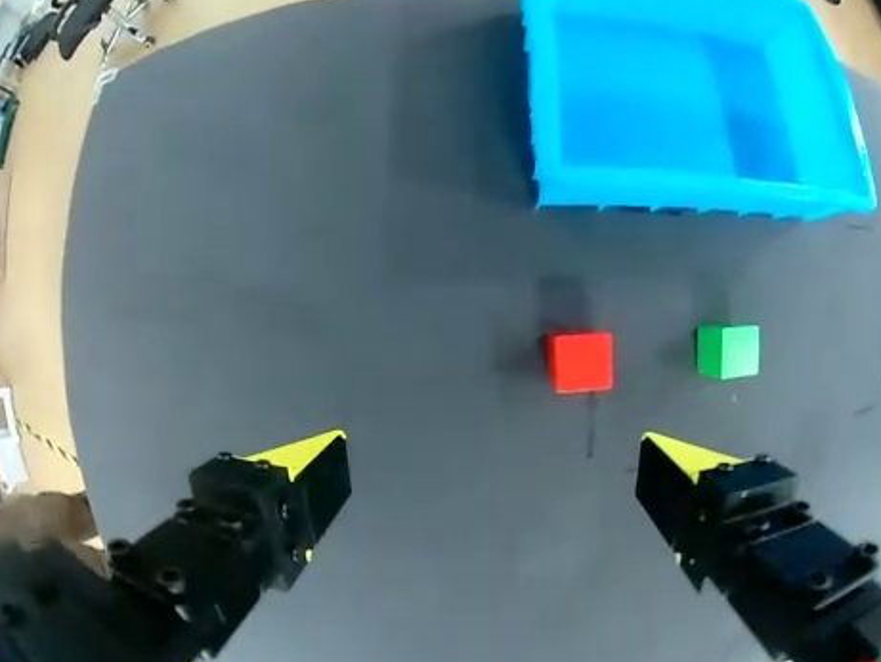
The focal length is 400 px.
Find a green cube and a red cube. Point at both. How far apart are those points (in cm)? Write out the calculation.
Green cube: pixel (727, 351), depth ≈ 19.9 cm
Red cube: pixel (580, 362), depth ≈ 19.8 cm
Gap in the image plane ≈ 8.9 cm
Depth gap = 19.9 - 19.8 = 0.1 cm
Straight-line distance = sqrt(gap in the image plane^2 + depth gap^2) = sqrt(8.9^2 + 0.1^2) = 8.9 cm
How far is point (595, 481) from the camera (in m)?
0.223
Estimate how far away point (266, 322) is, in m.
0.220
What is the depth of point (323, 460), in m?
0.088
